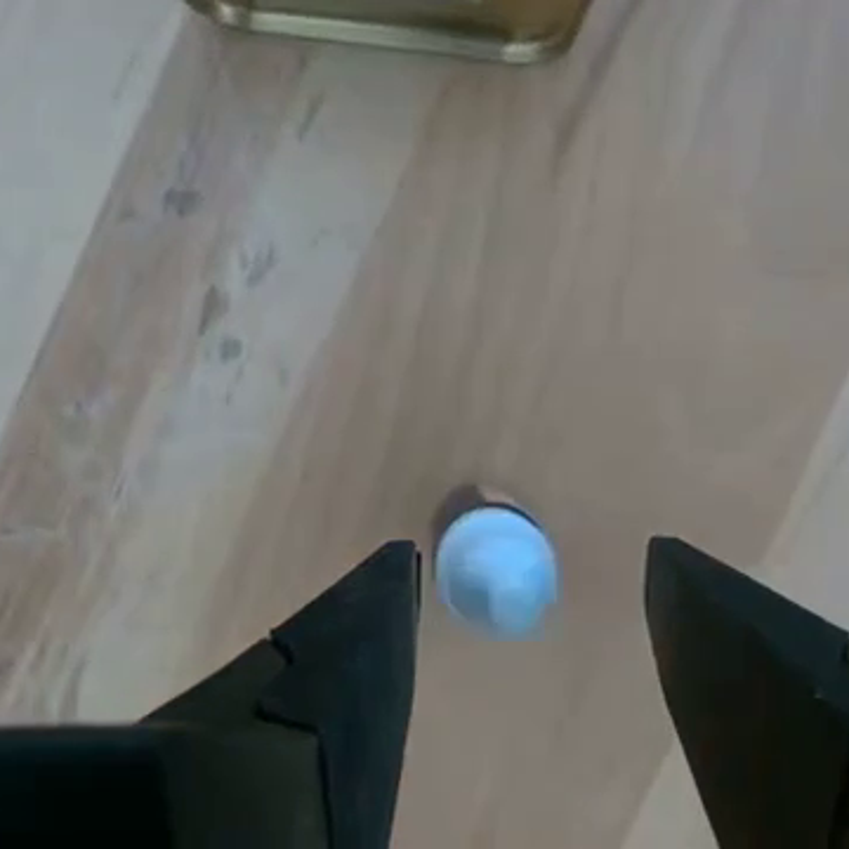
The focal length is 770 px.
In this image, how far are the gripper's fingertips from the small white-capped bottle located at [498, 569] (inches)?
0.3

